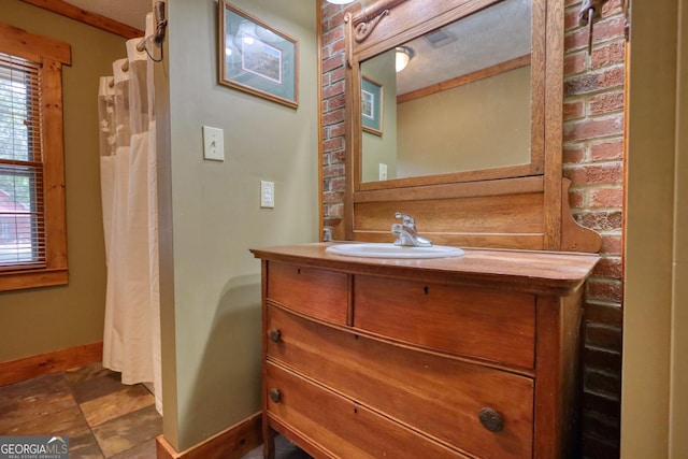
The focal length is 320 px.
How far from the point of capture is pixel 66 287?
2.10 metres

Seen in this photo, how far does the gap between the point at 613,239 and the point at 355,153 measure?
1043 millimetres

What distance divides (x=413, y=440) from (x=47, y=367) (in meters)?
2.39

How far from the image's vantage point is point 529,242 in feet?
3.46

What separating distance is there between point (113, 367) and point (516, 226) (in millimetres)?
2264

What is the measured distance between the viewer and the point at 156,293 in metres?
1.47

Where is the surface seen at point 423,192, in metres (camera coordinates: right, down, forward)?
(0.33, -0.15, 1.31)

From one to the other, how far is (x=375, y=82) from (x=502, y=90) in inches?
23.2

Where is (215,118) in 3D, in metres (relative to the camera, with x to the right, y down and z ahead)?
(-0.51, -0.44, 1.27)

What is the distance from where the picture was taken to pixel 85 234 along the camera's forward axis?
2162 mm

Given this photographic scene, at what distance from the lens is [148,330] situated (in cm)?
180

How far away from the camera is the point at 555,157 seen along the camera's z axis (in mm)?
1004

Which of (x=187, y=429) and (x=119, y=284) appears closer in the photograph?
(x=187, y=429)

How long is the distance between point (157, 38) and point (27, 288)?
1840mm

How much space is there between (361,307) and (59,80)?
98.1 inches

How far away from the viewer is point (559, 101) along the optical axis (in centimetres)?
99

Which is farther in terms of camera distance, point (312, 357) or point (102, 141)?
point (102, 141)

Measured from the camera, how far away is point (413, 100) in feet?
4.54

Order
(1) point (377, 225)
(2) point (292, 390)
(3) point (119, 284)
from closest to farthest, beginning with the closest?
(2) point (292, 390), (1) point (377, 225), (3) point (119, 284)

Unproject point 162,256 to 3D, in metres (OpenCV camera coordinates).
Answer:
(-0.69, 0.10, 1.21)

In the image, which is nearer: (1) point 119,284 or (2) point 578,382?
(2) point 578,382

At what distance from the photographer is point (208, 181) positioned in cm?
124

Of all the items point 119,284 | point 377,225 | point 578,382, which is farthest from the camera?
point 119,284
